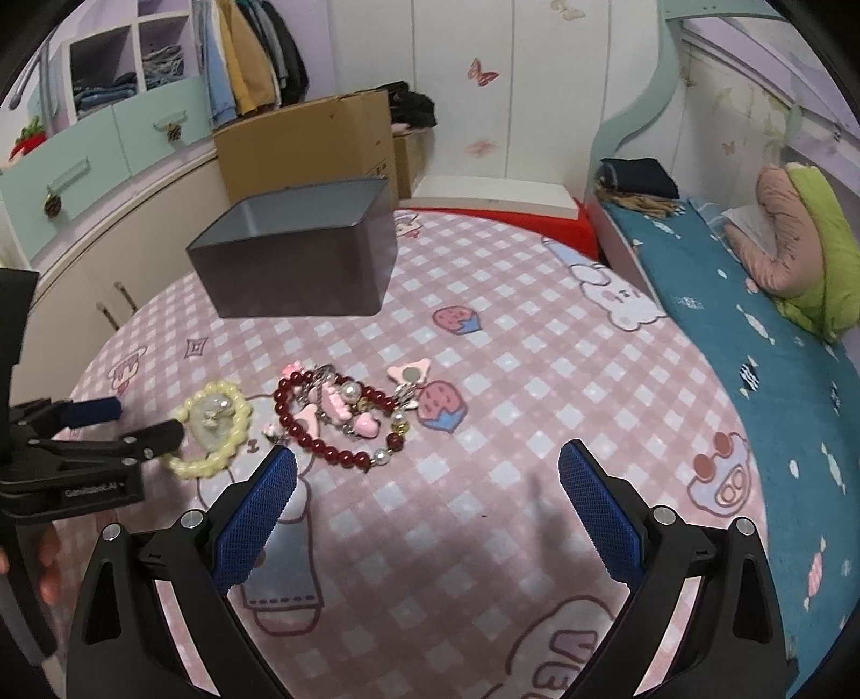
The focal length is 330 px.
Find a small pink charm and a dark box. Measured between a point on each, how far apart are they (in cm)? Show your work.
Small pink charm: at (413, 372), depth ≈ 18.5 cm
Dark box: at (315, 248), depth ≈ 18.6 cm
Offset across the image ≈ 9.5 cm
Depth offset = 18.6 - 18.5 = 0.1 cm
Distance = √(offset across the image² + depth offset²) = √(9.5² + 0.1²) = 9.5 cm
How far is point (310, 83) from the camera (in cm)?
100.7
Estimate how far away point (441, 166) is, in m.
1.342
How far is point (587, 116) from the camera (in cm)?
101.3
